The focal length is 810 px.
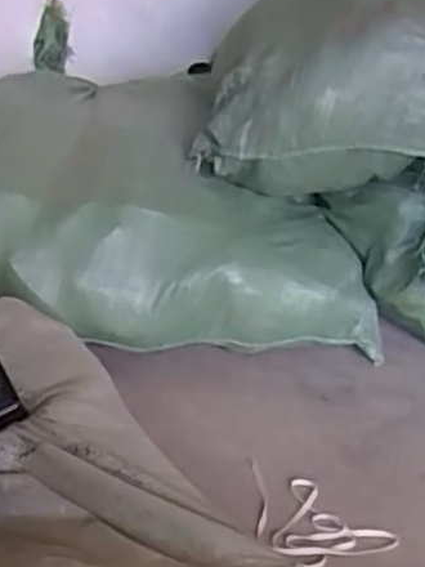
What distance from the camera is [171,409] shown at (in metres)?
1.279

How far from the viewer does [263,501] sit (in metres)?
1.071

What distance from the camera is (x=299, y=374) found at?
1.406m

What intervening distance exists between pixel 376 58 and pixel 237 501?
72.3cm

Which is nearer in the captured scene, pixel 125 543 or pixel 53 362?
pixel 125 543

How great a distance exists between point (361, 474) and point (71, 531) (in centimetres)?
51.1

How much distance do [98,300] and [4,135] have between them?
36.6 centimetres

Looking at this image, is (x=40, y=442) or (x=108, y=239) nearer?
(x=40, y=442)

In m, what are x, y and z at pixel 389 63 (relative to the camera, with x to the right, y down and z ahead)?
(0.279, -0.338, 1.333)

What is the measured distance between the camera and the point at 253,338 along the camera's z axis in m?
1.373

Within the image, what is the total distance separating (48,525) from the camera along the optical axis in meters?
0.773

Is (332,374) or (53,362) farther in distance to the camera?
(332,374)

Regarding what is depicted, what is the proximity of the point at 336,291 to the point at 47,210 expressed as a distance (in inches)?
19.42

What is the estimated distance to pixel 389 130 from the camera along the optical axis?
1.368 meters

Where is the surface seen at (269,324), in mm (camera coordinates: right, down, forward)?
(96, 69, 1357)

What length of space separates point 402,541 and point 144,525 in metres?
0.418

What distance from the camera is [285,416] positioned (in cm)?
127.2

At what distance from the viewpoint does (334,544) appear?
38.70 inches

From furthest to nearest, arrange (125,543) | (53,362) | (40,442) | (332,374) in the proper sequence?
(332,374), (53,362), (40,442), (125,543)

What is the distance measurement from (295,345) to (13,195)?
53.2cm

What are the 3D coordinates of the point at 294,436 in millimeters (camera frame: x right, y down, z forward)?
(125, 233, 1220)

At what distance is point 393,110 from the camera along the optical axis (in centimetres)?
138.0

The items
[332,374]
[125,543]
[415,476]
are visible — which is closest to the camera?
[125,543]
